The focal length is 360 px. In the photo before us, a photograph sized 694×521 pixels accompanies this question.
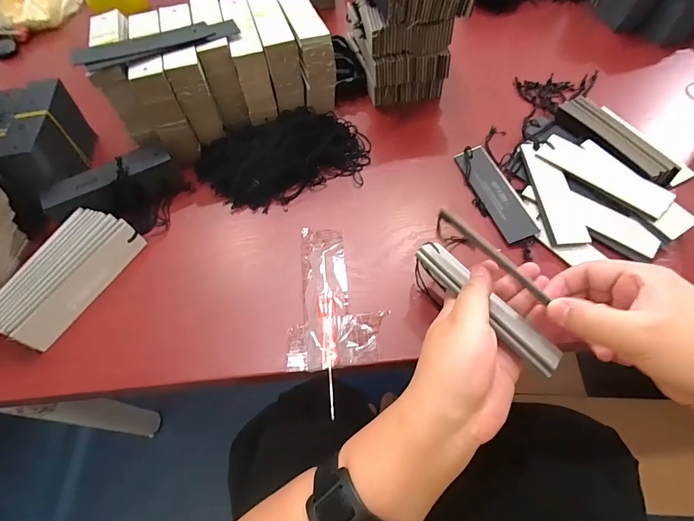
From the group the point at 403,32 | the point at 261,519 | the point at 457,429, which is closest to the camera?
the point at 457,429

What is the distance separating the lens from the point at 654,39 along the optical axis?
52.5 centimetres

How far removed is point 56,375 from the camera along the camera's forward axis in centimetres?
32.0

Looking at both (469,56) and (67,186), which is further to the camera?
(469,56)

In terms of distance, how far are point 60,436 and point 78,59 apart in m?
1.13

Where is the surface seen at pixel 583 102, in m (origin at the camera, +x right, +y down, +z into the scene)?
(0.274, -0.182, 0.418)

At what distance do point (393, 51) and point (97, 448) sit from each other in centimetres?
115.1

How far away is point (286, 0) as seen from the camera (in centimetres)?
41.5

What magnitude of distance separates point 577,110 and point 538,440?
370 millimetres

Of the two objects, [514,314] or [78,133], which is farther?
[78,133]

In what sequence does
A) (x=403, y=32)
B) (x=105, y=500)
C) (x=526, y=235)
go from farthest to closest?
(x=105, y=500)
(x=403, y=32)
(x=526, y=235)

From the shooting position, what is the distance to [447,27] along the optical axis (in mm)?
395

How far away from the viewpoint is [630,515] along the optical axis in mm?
347

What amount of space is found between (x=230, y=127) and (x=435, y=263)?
0.31 m

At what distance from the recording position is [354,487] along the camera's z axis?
225 millimetres

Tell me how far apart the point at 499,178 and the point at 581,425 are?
0.896 ft

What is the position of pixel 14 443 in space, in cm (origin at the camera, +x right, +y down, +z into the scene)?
(-93.1, 51.2, 101.5)

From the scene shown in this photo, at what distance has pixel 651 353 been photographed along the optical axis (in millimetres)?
201

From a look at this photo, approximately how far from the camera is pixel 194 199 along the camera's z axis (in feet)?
1.32

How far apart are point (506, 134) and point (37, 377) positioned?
0.54m

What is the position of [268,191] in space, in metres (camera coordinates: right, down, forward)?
(-0.085, -0.075, 0.394)

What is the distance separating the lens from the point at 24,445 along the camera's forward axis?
102.2 cm

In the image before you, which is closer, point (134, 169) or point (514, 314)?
point (514, 314)
